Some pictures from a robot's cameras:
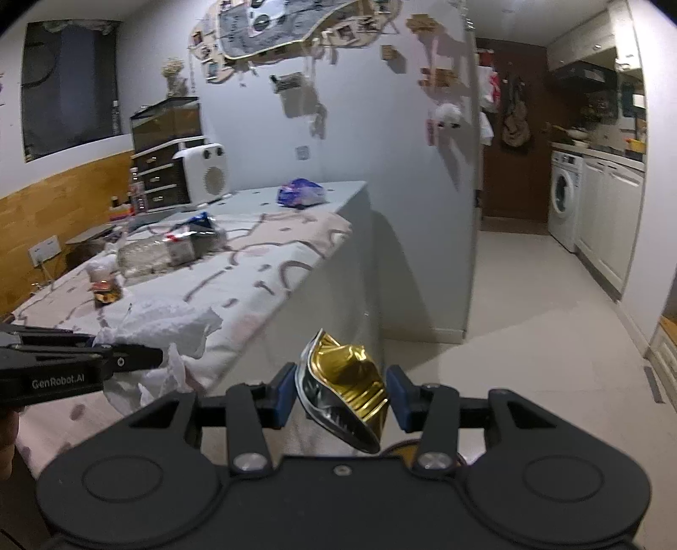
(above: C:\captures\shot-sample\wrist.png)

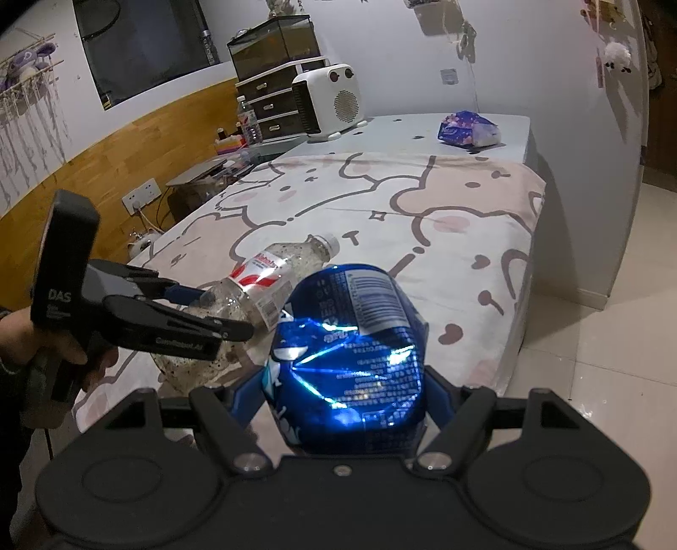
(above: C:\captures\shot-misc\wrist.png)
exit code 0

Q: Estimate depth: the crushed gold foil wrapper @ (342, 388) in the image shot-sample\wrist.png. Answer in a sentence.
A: It's 4.9 in away.
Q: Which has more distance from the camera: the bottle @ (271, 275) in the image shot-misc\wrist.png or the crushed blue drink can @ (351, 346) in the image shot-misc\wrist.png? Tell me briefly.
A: The bottle.
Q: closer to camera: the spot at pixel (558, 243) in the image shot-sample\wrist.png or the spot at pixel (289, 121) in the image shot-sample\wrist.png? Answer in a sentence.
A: The spot at pixel (289, 121) in the image shot-sample\wrist.png is closest.
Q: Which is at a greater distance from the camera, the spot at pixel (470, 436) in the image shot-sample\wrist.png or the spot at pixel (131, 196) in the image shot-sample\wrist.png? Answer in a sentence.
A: The spot at pixel (131, 196) in the image shot-sample\wrist.png is the farther one.
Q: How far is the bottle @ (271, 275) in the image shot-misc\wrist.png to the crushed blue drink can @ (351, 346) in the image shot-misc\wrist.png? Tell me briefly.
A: Approximately 7.1 in.
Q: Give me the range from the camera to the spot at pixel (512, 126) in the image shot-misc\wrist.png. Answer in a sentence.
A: It's about 26.7 in away.
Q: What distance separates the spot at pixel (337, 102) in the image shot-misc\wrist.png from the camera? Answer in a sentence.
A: That's 33.7 in.
